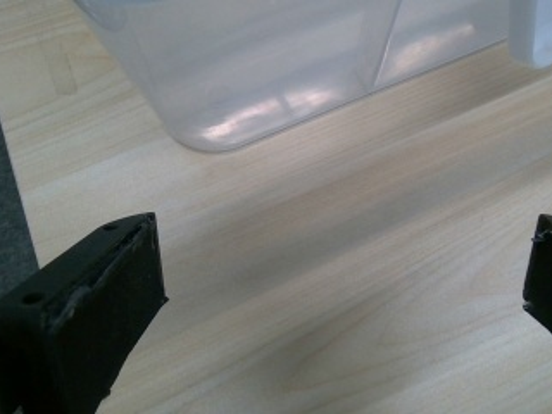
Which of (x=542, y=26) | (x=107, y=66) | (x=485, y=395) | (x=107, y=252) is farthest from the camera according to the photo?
(x=107, y=66)

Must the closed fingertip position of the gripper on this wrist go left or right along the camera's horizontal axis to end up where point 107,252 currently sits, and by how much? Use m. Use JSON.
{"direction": "left", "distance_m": 0.053}

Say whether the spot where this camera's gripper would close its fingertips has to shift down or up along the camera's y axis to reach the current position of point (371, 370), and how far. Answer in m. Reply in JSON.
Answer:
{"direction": "down", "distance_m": 0.056}

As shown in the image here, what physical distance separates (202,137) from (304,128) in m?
0.047

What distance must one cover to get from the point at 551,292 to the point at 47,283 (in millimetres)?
101

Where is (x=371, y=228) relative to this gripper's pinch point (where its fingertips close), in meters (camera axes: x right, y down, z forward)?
(0.022, 0.002, 0.046)

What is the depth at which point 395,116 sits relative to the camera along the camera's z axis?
0.564 feet

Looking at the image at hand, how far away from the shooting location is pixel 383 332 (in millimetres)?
146

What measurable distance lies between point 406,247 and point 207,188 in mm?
89

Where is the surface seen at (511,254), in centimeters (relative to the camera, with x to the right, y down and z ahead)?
(10.0, 2.0, 15.1)

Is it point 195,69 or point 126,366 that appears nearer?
point 126,366

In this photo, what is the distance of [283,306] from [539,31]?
0.432ft

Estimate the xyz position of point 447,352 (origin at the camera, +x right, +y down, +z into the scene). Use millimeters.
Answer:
(68, 58, 142)

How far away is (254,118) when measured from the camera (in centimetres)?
17.6

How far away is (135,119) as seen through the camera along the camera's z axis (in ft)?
0.588

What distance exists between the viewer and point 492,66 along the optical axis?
0.176m

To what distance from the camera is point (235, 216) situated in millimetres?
163

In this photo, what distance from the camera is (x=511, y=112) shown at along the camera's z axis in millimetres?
169

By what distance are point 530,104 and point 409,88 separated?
2.32 inches

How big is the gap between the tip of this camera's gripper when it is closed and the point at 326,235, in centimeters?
4.7

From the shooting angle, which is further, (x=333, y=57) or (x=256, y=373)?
(x=333, y=57)

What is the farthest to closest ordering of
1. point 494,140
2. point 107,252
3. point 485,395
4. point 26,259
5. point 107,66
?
point 26,259
point 107,66
point 494,140
point 485,395
point 107,252

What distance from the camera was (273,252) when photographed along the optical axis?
15.8cm

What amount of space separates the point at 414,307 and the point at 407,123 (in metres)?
0.084

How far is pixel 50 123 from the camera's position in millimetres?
181

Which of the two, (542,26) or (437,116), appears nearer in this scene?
(542,26)

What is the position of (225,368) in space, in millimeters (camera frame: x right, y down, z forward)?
(-19, 62, 147)
